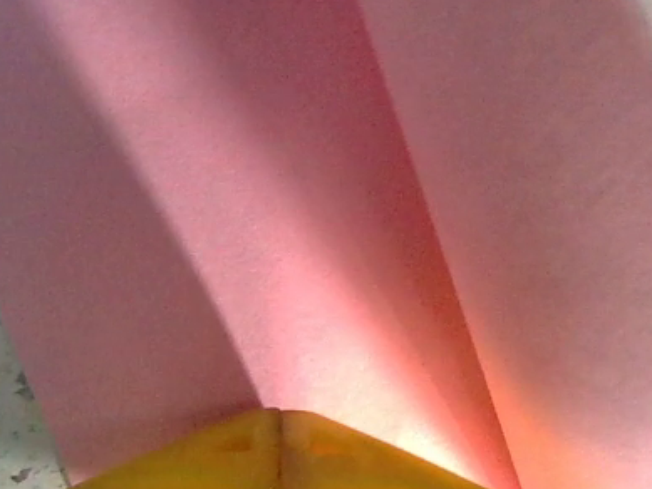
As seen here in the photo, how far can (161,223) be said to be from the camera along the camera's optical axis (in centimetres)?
8.2

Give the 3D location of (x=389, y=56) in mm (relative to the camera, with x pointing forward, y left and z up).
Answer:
(92, -9, 27)

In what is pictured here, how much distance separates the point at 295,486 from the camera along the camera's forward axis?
7.1 centimetres

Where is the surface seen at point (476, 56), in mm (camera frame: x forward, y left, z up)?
(96, -22, 28)

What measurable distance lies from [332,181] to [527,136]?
33mm

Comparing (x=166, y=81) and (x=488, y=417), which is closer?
(x=166, y=81)

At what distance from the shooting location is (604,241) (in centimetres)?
11.0

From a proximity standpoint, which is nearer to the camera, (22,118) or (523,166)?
(22,118)

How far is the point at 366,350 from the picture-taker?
97 millimetres

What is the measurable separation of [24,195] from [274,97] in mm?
34

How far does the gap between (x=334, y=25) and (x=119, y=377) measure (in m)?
0.06

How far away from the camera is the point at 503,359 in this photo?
10.7 cm

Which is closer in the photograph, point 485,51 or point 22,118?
point 22,118

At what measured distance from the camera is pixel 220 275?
8.7 centimetres

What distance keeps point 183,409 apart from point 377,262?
0.03 metres

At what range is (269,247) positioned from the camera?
0.291 feet

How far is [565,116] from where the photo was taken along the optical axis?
104mm

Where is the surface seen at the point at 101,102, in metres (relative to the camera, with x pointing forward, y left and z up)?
(0.077, 0.027, 0.017)

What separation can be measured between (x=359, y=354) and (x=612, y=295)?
45 millimetres

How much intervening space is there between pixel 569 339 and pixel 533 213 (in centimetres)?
2.2

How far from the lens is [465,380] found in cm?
10.5
